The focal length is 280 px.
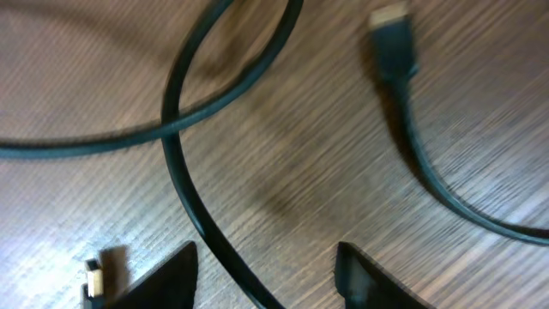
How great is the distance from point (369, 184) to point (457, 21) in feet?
0.243

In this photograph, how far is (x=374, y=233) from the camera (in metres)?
0.121

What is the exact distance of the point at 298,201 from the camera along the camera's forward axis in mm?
121

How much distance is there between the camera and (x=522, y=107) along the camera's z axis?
11.2cm

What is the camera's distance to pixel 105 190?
12.6cm

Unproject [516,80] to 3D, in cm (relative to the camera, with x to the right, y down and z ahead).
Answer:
(9.9, -3.0, 11.1)

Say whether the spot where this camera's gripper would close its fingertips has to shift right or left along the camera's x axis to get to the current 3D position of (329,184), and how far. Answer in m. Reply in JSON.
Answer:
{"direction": "right", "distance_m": 0.025}

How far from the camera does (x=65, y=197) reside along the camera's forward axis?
0.420 ft

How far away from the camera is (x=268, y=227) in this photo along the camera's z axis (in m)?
0.123

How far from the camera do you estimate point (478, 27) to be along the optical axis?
11.0 cm

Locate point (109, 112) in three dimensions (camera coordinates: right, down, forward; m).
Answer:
(-0.072, -0.018, 0.123)

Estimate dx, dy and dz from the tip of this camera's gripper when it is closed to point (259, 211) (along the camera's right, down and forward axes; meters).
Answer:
(-0.005, -0.009, 0.028)

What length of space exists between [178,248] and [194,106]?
2.55 inches

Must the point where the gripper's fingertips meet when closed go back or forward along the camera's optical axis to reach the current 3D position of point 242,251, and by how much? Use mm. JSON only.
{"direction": "forward", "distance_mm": 30}

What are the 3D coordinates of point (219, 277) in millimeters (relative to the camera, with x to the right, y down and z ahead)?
(-24, 57, 127)

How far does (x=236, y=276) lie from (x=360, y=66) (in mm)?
106

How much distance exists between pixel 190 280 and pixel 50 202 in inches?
3.75

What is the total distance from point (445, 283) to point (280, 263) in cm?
7.3

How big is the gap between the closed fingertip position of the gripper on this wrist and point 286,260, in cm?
3.3

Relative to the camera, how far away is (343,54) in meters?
0.114

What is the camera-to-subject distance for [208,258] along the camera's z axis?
0.415 ft

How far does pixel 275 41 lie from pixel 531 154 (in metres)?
0.115
